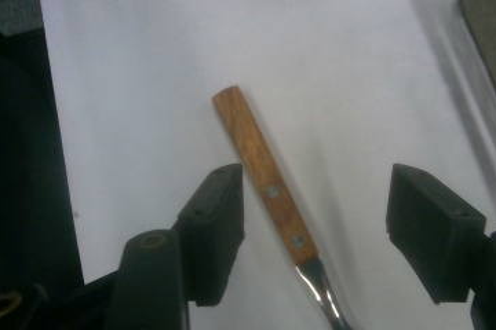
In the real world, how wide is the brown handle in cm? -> 1.3
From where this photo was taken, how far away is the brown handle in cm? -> 15.9
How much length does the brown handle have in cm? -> 9.8
